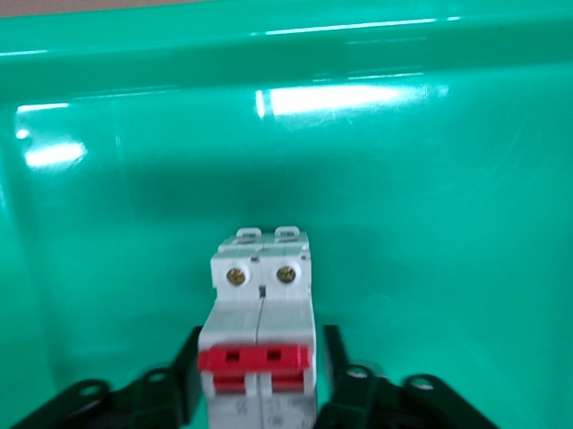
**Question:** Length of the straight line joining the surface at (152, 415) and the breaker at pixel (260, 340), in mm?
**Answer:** 35

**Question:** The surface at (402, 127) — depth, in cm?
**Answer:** 15.2

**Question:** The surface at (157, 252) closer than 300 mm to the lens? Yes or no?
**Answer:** Yes

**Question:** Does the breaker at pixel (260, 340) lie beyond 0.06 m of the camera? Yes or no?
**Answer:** Yes

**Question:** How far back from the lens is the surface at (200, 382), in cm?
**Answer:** 14.3

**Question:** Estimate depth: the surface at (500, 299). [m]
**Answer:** 0.169

